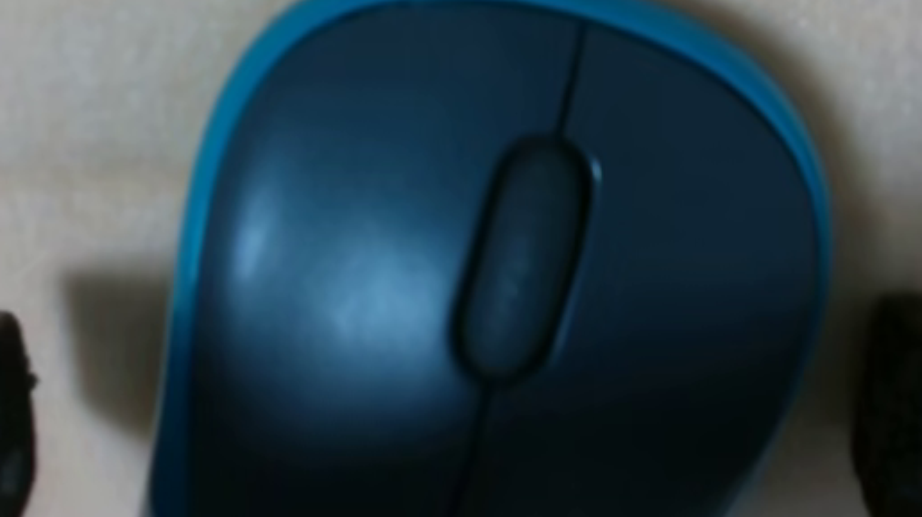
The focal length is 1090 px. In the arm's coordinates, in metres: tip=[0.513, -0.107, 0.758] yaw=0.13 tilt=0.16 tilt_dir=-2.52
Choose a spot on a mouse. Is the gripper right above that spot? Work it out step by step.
Mouse: pixel (500, 288)
Going straight down, the gripper lands at: (428, 382)
Gap right in the picture ≈ 0.006 m
Gap up in the picture ≈ 0.024 m
Picture right, in the arm's axes = (cos(yaw), sin(yaw)) = (cos(0.13), sin(0.13)) = (0.992, 0.130)
Picture up, in the arm's axes = (-sin(yaw), cos(yaw)) = (-0.130, 0.992)
Move = gap right × picture right + gap up × picture up = 0.006 × (0.992, 0.130) + 0.024 × (-0.130, 0.992) = (0.003, 0.025) m
New position = tip + move = (0.513, -0.107) + (0.003, 0.025) = (0.516, -0.082) m
Distance to move = √(0.003² + 0.025²) = 0.025 m
Lined up (within 0.02 m)? 0.025 ≥ 0.02, so no
